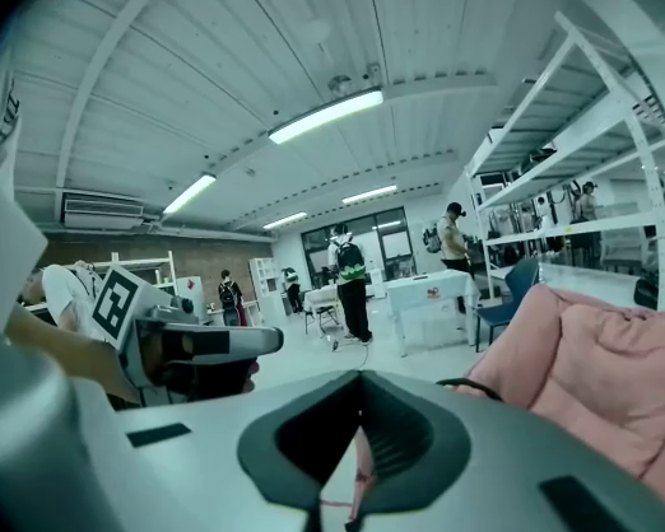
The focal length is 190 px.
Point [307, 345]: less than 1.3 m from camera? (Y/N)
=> N.
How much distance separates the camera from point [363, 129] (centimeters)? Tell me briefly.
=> In this image, the depth of point [363, 129] is roughly 240.2 cm.
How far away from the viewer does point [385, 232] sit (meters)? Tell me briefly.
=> In camera coordinates, point [385, 232] has a depth of 4.580 m.
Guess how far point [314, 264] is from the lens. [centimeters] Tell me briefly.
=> From the viewpoint of this photo, point [314, 264] is 497.8 cm away.
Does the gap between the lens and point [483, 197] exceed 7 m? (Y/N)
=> N.
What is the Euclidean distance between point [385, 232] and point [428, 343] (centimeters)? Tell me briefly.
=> Point [428, 343] lies at a distance from point [385, 232] of about 314.8 cm.
